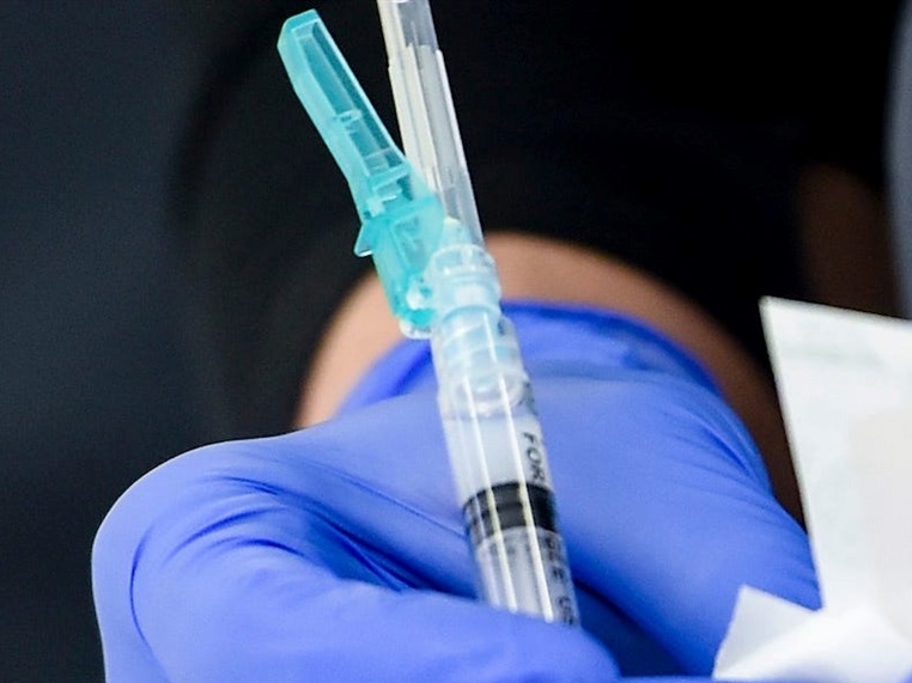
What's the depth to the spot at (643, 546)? 10.8 in
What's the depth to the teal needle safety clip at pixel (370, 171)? 9.7 in
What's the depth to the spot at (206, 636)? 8.9 in
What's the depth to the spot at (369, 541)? 10.6 in
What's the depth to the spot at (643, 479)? 11.1 in
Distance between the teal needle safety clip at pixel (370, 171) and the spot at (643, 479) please 2.4 in
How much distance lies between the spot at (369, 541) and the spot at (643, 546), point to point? 1.5 in
